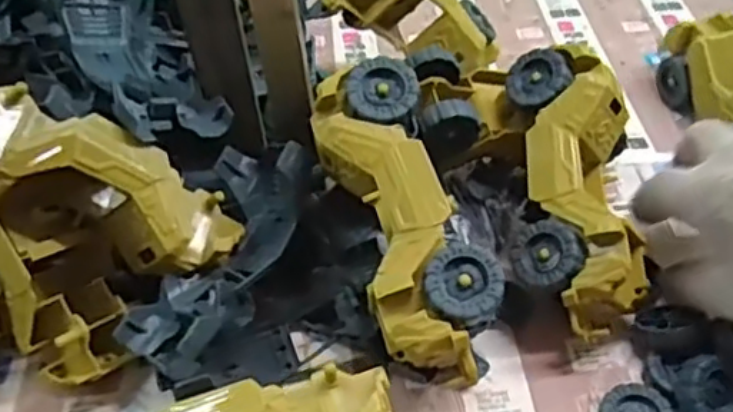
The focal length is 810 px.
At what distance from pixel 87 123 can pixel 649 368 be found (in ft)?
1.075

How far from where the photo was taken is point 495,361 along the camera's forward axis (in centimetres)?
45.7

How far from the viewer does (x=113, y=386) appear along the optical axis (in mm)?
466

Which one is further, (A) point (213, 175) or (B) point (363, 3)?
(B) point (363, 3)

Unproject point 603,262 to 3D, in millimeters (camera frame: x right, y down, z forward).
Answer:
(125, 30, 419)

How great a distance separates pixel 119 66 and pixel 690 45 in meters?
0.398

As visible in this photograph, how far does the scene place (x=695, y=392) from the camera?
1.331ft

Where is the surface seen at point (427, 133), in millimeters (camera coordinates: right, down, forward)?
(37, -42, 476)

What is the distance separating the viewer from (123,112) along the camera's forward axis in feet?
1.409

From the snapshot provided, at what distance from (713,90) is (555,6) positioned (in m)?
0.209

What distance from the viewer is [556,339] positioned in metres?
0.462

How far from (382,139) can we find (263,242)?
10.6cm

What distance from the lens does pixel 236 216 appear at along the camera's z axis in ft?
1.576

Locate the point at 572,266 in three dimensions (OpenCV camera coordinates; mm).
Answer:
(111, 33, 431)

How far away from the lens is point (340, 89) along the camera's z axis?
433 mm

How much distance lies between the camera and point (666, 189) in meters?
0.455

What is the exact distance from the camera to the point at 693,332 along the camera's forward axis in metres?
0.440

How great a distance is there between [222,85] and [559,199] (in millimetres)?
201

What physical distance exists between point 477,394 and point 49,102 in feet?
0.906
